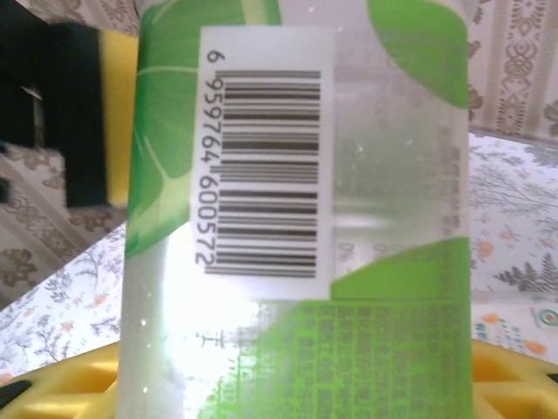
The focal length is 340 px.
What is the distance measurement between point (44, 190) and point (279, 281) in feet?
1.98

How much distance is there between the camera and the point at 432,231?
0.168 feet

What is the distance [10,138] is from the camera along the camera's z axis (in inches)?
3.86

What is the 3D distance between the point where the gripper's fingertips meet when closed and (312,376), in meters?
0.05

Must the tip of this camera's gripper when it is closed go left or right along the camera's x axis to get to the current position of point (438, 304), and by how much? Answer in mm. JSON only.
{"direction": "right", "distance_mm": 22}

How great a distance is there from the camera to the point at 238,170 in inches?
2.00

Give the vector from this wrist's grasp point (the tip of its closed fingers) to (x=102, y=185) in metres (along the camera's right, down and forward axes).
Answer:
(-0.057, -0.043, 0.013)

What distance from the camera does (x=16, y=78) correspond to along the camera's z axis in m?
0.10

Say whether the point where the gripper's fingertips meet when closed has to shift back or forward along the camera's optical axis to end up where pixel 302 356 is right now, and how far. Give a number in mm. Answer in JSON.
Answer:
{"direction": "back", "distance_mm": 46}

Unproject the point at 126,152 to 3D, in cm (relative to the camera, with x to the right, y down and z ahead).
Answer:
(-4.9, -1.8, 10.6)

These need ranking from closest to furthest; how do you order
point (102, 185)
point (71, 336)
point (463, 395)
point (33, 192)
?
point (463, 395), point (102, 185), point (71, 336), point (33, 192)

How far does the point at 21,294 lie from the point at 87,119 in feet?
1.98

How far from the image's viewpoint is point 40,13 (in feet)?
1.47

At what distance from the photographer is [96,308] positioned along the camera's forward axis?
0.43 meters

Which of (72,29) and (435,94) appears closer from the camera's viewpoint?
(435,94)

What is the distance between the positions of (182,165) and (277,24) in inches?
1.05

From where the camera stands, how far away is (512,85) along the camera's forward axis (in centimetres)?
42.3

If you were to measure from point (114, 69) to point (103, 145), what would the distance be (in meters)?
0.02

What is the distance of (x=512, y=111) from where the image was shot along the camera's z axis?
1.451 ft

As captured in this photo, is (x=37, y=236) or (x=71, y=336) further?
(x=37, y=236)

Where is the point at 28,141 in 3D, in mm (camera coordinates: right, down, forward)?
(-78, -21, 104)

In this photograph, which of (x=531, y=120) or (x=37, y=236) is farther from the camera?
(x=37, y=236)

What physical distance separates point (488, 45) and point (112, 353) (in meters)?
0.51

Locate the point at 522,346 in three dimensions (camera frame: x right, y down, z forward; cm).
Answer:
(15.5, 8.8, 21.6)

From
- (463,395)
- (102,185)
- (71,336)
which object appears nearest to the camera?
(463,395)

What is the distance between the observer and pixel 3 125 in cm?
9.6

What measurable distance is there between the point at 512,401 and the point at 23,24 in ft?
0.50
